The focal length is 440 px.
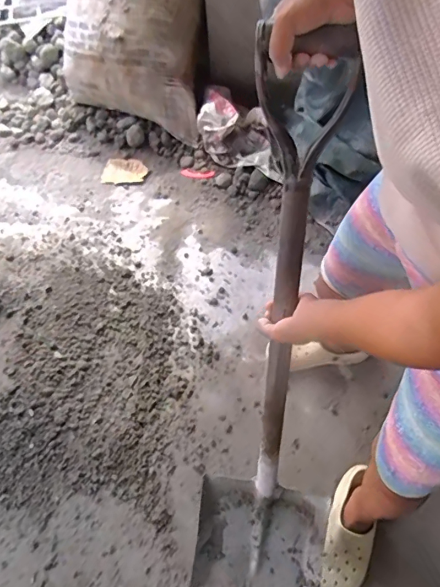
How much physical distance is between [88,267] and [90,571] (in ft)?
2.610

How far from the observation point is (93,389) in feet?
3.772

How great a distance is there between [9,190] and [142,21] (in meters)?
0.753

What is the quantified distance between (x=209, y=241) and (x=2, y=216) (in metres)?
0.736

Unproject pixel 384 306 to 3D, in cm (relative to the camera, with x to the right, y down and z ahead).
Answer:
(14.8, 1.2, 39.2)

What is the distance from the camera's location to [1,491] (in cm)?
103.9

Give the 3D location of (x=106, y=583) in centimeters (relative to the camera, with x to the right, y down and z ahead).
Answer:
(-23.7, 60.2, 93.8)

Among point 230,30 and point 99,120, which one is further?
point 99,120

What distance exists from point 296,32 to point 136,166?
4.037ft

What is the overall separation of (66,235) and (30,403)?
0.562m

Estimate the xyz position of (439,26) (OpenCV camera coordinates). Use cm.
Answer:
(9.6, -11.7, 18.6)

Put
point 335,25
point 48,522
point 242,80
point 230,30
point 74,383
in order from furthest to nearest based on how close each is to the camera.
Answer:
point 242,80 → point 230,30 → point 74,383 → point 48,522 → point 335,25

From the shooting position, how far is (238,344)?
119.7 centimetres

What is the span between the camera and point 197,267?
1.339 meters

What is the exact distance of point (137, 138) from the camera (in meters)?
1.639

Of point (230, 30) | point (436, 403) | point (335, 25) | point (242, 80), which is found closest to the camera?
point (335, 25)

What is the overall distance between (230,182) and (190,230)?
0.785 feet

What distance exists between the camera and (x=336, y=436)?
42.28 inches

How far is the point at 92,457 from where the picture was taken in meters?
1.060

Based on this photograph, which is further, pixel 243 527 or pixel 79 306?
pixel 79 306

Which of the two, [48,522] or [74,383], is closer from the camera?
[48,522]

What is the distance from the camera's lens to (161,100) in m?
1.484

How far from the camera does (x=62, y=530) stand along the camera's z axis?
3.251 ft
